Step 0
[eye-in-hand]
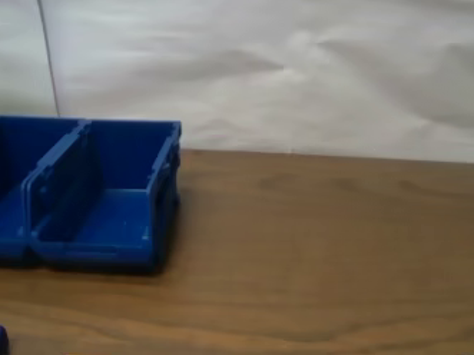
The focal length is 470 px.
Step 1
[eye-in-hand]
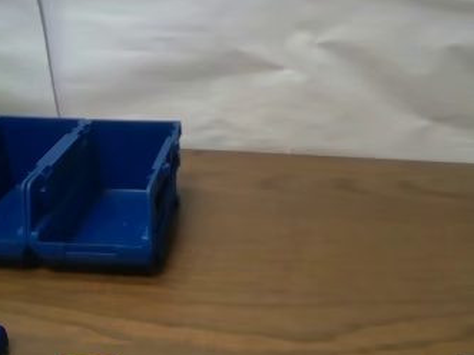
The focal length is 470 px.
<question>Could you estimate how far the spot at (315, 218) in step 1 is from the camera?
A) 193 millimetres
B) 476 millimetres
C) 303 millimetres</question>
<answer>B)</answer>
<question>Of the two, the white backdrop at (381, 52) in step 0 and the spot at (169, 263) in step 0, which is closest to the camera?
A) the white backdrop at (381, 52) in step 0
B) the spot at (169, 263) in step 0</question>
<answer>B)</answer>
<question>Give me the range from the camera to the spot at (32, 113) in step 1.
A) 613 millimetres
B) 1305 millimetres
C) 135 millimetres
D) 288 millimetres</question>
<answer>A)</answer>
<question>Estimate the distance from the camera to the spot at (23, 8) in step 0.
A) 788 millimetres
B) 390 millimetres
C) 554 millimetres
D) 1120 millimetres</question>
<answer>C)</answer>
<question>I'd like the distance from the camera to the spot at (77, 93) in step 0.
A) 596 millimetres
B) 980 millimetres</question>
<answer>A)</answer>
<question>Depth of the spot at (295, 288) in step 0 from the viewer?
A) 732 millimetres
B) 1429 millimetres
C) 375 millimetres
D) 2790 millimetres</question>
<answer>C)</answer>
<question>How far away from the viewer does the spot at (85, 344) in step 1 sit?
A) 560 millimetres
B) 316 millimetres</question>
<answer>B)</answer>
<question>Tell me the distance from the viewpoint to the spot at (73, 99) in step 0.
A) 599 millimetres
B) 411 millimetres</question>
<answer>A)</answer>
